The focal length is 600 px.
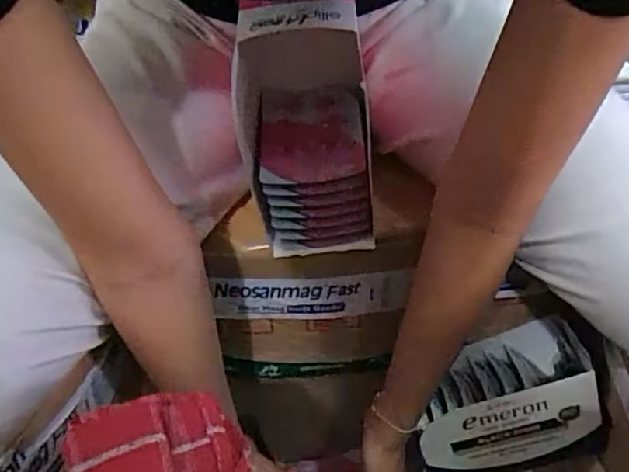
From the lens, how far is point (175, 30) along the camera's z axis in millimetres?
465

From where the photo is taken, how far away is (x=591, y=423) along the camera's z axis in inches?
21.80

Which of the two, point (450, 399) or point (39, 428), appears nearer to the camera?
point (39, 428)

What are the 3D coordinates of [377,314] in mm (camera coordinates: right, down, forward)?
(59, 74, 554)

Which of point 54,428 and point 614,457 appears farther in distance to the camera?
point 614,457

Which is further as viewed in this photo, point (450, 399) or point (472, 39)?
point (450, 399)

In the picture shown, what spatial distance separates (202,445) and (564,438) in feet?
1.329

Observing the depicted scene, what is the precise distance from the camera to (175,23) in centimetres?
46.7

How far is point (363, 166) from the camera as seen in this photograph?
1.452 feet

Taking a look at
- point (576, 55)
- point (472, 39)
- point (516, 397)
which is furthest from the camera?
point (516, 397)

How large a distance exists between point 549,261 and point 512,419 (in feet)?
0.653

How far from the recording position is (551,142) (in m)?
0.321

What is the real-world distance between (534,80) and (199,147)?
0.252 meters

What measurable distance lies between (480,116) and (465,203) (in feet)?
0.188

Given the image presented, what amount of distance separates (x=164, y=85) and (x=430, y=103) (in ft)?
0.674

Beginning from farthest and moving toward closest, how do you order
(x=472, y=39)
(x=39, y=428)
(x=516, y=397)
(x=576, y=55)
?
(x=516, y=397) > (x=472, y=39) > (x=39, y=428) > (x=576, y=55)

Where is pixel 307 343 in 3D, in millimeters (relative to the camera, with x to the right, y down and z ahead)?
(-7, 103, 568)

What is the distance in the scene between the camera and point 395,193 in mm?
510

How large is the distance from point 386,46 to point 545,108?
0.204m

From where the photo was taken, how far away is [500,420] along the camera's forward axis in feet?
1.771

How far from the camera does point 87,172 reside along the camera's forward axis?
1.037ft

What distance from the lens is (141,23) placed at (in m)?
0.473

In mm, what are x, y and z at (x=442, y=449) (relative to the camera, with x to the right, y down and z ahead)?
(122, 204, 558)
